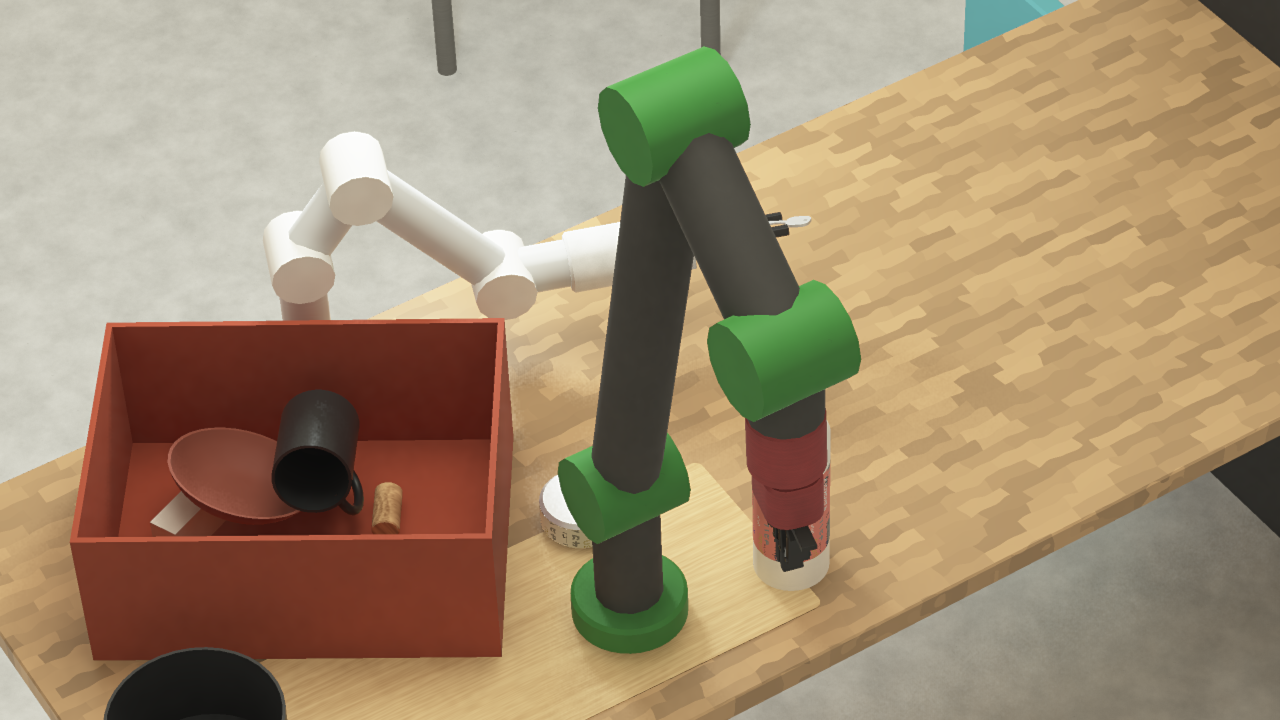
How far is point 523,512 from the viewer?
376.7 cm

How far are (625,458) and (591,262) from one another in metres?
0.43

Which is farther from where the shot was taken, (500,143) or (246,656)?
(500,143)

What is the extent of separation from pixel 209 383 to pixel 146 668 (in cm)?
38.4

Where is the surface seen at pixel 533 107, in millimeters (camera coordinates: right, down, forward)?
(-151, -359, 5286)

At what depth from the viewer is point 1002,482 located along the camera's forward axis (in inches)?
148.72

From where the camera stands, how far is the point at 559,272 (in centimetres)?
383.1

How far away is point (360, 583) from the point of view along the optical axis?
11.668 ft

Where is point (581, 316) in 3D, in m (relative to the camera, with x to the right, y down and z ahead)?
(-0.062, -0.046, 3.969)

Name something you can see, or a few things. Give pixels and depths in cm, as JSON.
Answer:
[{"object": "cylinder", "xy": [387, 509], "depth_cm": 373.1}]

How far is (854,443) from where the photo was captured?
3.82 m

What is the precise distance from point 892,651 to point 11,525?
4.035 ft

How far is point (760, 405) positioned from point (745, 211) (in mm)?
160

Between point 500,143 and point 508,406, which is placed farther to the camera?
point 500,143

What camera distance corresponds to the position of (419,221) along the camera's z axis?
3737mm

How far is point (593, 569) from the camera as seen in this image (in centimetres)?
366.0

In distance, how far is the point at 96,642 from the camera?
3.62 m

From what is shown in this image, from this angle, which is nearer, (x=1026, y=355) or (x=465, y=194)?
(x=1026, y=355)
